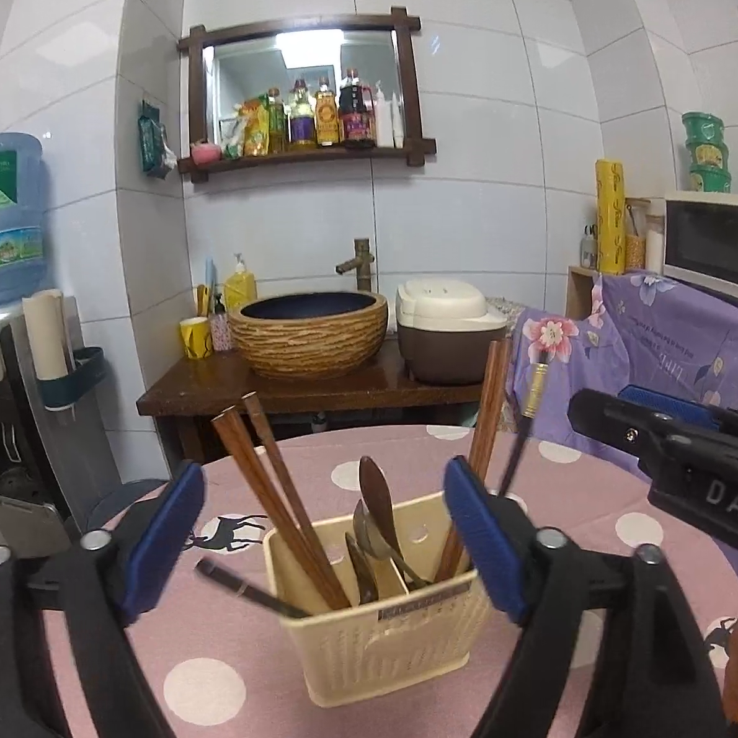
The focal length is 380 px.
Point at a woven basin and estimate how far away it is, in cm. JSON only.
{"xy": [304, 335], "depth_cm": 76.6}
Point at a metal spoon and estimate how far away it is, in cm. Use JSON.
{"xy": [366, 534], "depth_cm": 20.0}
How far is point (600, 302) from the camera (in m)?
0.90
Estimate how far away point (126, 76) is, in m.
0.64
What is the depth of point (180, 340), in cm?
105.8
